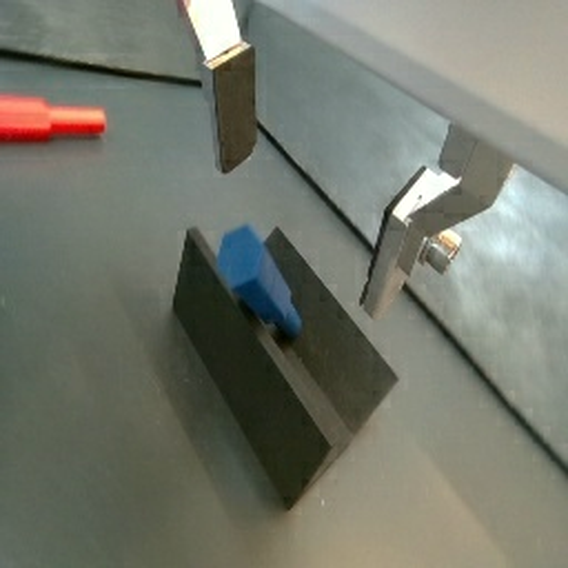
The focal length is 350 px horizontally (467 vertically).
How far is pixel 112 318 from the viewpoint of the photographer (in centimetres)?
20.5

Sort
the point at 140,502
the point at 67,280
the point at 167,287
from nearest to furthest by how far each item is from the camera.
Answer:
the point at 140,502 → the point at 67,280 → the point at 167,287

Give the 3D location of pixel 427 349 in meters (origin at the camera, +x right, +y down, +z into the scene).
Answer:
(0.137, 0.043, 0.316)

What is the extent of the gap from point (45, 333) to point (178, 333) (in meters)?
0.07

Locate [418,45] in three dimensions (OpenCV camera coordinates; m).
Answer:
(0.027, -0.035, 0.067)

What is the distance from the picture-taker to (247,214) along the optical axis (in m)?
0.33

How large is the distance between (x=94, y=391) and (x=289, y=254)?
5.59 inches

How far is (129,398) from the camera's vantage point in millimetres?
181

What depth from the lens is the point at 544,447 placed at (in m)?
0.30

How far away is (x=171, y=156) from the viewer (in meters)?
0.34

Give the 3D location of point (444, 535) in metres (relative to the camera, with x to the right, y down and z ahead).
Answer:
(0.100, 0.112, 0.206)

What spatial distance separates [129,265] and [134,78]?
0.26 metres

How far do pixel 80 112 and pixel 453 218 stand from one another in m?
0.31

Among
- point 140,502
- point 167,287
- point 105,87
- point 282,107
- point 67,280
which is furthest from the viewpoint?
point 282,107

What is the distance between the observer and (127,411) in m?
0.18

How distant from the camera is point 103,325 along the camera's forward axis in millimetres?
200

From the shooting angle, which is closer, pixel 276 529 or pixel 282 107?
pixel 276 529

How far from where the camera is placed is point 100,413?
0.17 m

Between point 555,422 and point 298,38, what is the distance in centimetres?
45.1

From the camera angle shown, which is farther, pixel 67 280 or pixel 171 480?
pixel 67 280

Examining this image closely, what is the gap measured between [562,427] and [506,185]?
0.596 feet

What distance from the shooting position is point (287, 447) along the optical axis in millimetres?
172

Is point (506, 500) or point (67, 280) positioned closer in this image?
point (67, 280)
